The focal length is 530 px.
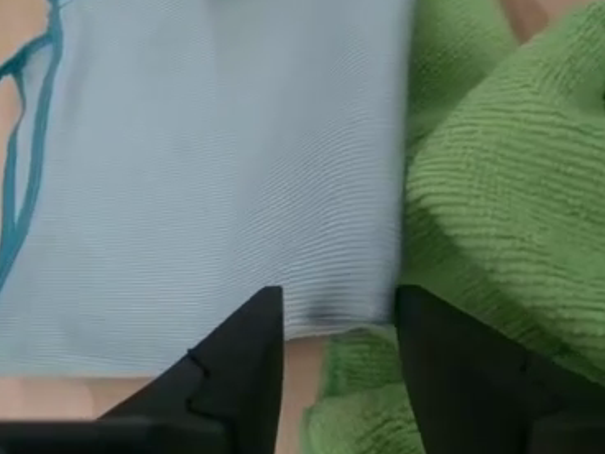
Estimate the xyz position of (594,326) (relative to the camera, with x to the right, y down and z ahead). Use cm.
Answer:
(5.2, 1.8, 9.5)

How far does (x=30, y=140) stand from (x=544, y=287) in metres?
0.23

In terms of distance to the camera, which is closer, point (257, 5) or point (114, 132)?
point (257, 5)

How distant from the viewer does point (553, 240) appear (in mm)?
104

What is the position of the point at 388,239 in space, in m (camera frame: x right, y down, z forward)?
(0.020, 0.003, 0.124)

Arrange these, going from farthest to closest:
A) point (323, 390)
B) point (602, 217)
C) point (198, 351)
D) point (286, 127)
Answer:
point (286, 127) → point (323, 390) → point (602, 217) → point (198, 351)

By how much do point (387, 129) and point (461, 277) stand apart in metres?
0.04

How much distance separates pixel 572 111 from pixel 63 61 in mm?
228

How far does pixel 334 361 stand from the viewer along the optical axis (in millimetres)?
145

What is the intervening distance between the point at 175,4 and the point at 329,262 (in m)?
0.15

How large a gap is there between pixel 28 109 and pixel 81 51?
0.130ft

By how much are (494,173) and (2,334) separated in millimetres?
207

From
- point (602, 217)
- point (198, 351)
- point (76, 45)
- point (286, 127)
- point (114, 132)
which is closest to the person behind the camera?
point (198, 351)

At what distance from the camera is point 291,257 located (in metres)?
0.15

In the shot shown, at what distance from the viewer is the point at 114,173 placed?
220 mm

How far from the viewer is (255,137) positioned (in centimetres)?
18.5

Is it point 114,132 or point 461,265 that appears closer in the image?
point 461,265

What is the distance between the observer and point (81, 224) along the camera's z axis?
8.70 inches

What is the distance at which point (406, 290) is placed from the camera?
0.10m

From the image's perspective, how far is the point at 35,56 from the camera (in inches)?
10.42

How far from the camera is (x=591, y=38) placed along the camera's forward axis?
125 millimetres

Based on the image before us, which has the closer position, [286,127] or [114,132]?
[286,127]

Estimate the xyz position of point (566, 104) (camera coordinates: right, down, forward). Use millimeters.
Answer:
(57, -26, 114)
